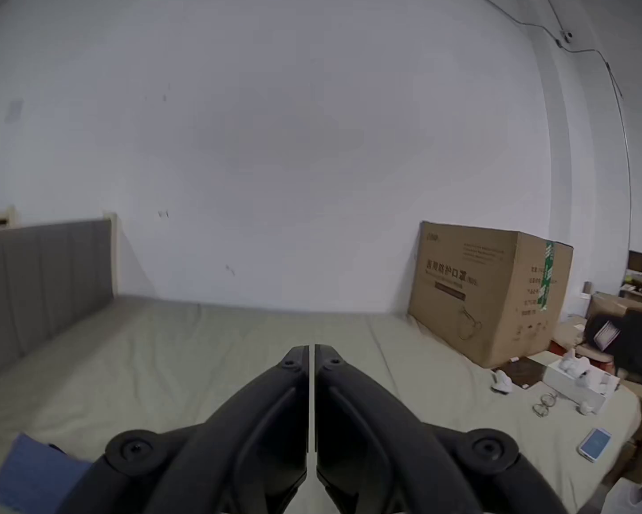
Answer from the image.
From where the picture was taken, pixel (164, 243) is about 99.2 centimeters away.
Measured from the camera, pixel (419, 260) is 126.0 centimeters away.
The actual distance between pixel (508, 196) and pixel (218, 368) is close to 188.2 centimeters.
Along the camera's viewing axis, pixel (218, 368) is 62.2 centimeters out.
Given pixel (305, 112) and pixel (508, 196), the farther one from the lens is pixel (508, 196).
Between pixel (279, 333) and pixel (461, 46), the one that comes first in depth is pixel (279, 333).
